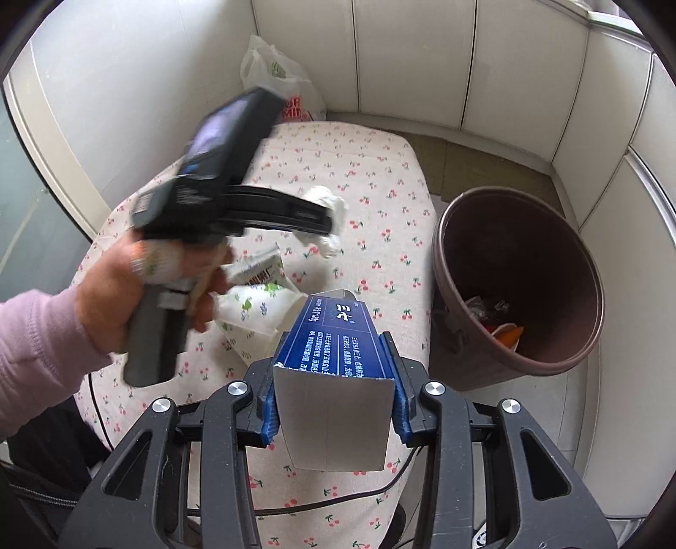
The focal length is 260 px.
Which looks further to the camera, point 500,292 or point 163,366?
point 500,292

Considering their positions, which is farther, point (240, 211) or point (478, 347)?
point (478, 347)

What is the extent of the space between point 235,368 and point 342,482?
0.15m

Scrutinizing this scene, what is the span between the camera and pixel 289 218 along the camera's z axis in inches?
5.99

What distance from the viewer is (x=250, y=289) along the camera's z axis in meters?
0.22

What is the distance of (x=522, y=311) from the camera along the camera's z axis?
389 mm

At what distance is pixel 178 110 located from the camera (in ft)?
1.81

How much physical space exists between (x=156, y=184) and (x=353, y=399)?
0.59m

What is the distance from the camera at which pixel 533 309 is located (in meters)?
0.36

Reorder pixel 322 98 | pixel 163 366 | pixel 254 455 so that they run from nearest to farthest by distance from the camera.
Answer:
pixel 163 366 → pixel 254 455 → pixel 322 98

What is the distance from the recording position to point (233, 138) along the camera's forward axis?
125 mm

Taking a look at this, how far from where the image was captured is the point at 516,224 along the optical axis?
1.059 ft

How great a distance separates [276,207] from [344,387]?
108mm

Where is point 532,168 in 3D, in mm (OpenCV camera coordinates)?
(779, -432, 763)

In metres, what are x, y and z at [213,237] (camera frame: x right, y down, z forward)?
(-0.070, -0.022, 0.135)

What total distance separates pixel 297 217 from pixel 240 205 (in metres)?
0.04

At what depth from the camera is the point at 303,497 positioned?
162 millimetres
